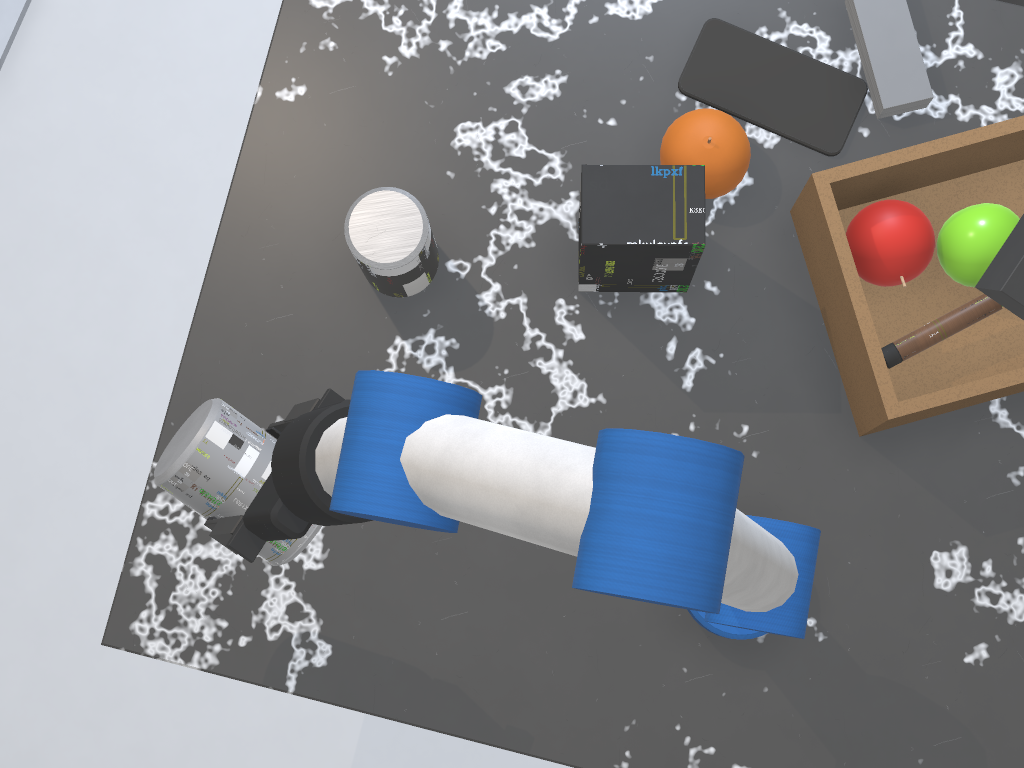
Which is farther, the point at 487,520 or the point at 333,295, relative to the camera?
the point at 333,295

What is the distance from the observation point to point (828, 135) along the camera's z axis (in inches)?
54.43

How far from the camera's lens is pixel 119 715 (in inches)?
81.42

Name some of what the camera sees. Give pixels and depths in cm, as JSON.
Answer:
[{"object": "phone", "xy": [772, 87], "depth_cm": 139.0}, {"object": "can", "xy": [392, 241], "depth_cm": 126.3}]

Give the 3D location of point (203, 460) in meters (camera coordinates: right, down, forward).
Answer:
(-0.209, 0.052, 1.104)

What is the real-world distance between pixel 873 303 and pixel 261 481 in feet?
1.815

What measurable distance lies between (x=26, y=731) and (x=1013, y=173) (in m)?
1.396

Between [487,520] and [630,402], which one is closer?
[487,520]

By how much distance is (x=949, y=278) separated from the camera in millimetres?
1368

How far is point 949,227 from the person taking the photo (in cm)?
132.1

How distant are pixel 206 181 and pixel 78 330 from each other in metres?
0.259

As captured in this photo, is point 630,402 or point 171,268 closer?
point 630,402

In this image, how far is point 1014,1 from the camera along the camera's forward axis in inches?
84.58

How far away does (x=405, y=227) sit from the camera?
126.5 centimetres

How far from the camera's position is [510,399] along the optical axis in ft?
4.484

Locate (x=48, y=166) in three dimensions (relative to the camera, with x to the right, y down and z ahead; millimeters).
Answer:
(-619, -291, 2172)

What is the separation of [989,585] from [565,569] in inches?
13.70

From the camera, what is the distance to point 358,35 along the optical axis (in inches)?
55.71
